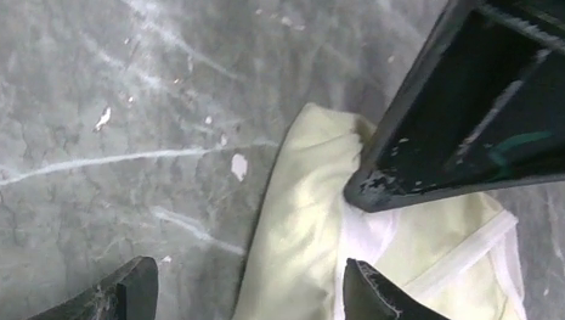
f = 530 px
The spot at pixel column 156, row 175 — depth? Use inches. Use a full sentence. The estimated depth of the spot at pixel column 156, row 175 from the camera is 6.2 inches.
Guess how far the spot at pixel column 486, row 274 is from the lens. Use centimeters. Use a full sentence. Looking through the camera, the spot at pixel column 486, row 274 is about 23.8 centimeters away.
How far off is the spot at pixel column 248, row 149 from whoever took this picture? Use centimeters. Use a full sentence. The range from the camera to the spot at pixel column 248, row 149 is 17.6 centimeters.
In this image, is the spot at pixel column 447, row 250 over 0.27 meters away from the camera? No.
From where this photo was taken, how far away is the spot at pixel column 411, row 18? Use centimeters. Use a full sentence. From the viewpoint of this photo, the spot at pixel column 411, row 18 is 22.1 centimeters away.
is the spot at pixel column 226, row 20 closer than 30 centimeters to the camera Yes.
